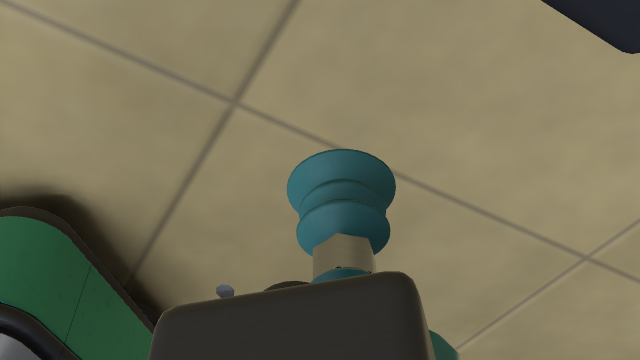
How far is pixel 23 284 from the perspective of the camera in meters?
0.573

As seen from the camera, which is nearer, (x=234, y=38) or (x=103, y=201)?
(x=234, y=38)

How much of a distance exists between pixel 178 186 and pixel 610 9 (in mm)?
475

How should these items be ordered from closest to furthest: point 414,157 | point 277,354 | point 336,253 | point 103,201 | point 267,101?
point 277,354
point 336,253
point 267,101
point 414,157
point 103,201

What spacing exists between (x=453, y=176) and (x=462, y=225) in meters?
0.087

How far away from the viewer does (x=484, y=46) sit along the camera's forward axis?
0.547 meters

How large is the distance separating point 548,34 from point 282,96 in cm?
25.5

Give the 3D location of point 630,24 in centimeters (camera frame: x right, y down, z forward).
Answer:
(18.9, -9.5, 35.9)

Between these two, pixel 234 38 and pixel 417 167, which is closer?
pixel 234 38

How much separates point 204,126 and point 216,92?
0.046 metres

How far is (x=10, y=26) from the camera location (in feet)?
1.736

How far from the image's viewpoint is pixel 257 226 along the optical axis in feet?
2.363

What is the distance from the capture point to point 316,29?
0.534 metres

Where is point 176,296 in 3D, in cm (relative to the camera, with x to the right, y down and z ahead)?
(-19.9, 16.2, 82.1)

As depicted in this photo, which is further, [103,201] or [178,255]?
[178,255]

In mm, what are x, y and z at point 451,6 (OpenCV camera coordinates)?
(115, -152, 519)

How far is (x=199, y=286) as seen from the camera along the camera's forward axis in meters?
0.805

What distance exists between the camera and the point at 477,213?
707 millimetres

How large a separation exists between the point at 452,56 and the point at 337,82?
0.111 metres

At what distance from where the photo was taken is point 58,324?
59.9 cm

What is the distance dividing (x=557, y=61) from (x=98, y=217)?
0.535m

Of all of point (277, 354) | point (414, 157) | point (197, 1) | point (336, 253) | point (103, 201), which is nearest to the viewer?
point (277, 354)

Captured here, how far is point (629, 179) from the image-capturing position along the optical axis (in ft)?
2.196
